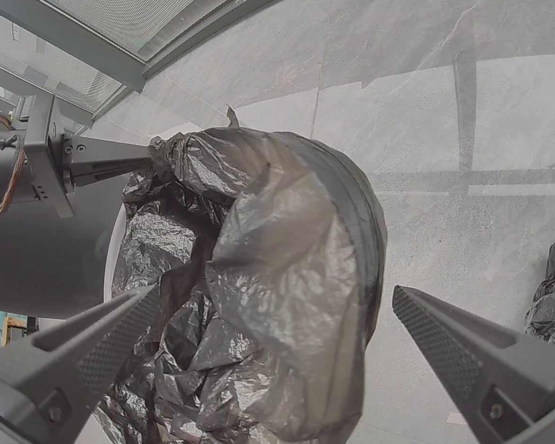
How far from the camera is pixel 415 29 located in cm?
31.0

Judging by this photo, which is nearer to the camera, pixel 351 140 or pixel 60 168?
pixel 60 168

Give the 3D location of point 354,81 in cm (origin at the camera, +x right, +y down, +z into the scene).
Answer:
(13.8, -24.0, 37.6)

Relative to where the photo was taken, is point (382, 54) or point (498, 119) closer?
point (498, 119)

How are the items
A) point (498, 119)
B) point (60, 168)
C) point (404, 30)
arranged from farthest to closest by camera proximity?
point (404, 30) > point (498, 119) > point (60, 168)

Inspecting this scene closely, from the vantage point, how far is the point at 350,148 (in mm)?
365

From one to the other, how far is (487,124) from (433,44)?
0.549 ft

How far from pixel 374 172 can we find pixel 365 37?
276mm

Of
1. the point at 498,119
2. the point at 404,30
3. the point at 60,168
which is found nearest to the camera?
the point at 60,168

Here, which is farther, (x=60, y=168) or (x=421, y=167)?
(x=421, y=167)

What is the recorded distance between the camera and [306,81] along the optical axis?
0.443 m

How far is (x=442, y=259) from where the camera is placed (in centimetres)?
26.9

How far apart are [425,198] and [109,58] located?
1516mm

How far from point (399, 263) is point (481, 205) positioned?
0.123m

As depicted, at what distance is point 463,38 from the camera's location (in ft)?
0.849

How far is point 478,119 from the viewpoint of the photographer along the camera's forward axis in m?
0.250

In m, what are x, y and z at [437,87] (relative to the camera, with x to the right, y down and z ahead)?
(0.237, -0.184, 0.287)

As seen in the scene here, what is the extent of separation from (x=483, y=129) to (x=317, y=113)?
271mm

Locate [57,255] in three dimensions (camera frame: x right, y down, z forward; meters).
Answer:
(-0.298, 0.061, 0.273)

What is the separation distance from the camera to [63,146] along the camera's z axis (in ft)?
0.482

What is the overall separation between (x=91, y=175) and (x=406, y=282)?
35.1 cm

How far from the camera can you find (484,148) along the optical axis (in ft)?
0.807

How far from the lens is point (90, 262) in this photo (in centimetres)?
31.2
